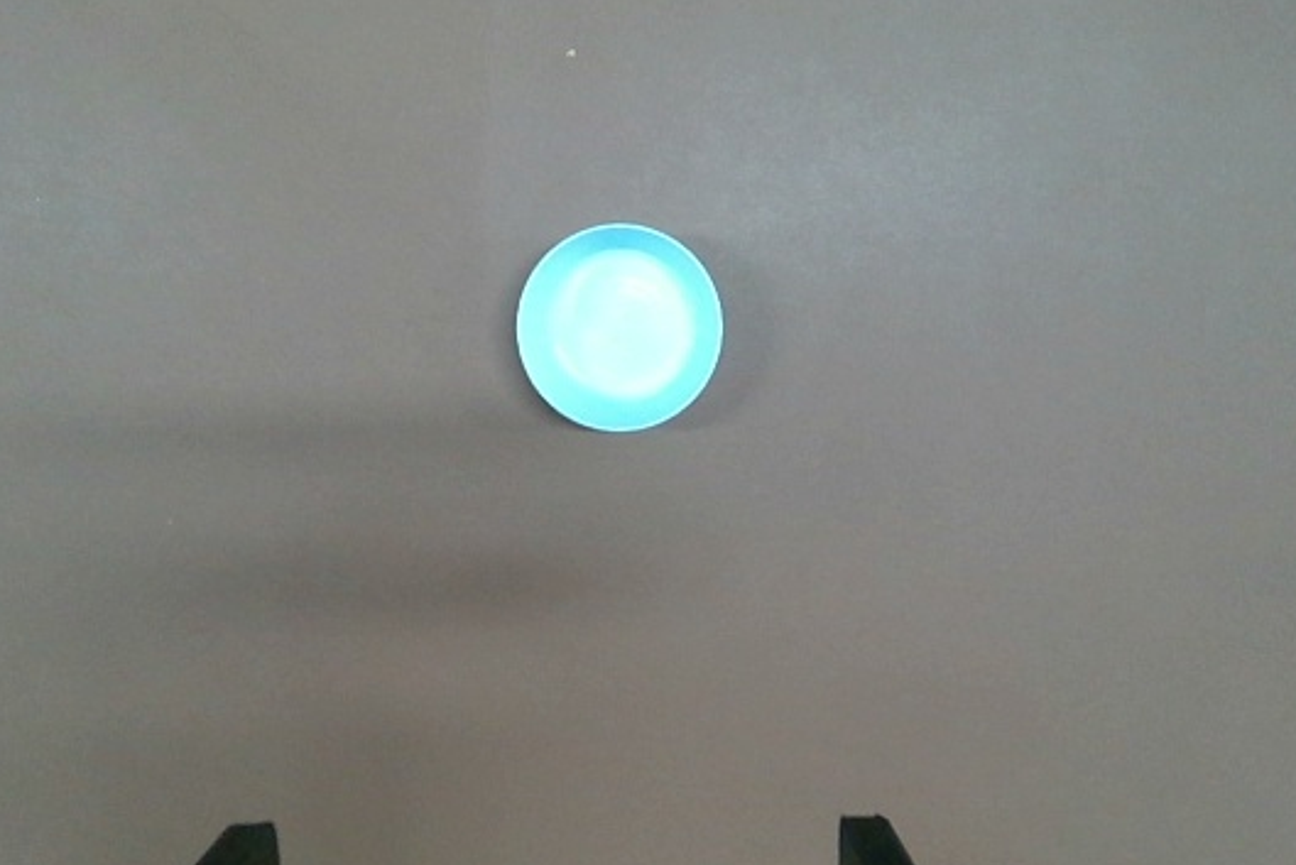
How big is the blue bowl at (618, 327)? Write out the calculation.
Actual span ≈ 12.3 cm
Edge pixels: (619, 224), (619, 432)
Apparent span = 432 - 224 = 208 px
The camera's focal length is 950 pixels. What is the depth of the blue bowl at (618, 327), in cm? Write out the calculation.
Distance from the camera = focal length * actual span / apparent span = 950 * 12.3 / 208 = 56.2 cm
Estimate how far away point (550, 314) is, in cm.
58.2
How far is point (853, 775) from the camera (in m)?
0.647
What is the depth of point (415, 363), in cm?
60.3
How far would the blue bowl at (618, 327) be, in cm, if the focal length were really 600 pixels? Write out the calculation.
Distance from the camera = focal length * actual span / apparent span = 600 * 12.3 / 208 = 35.5 cm
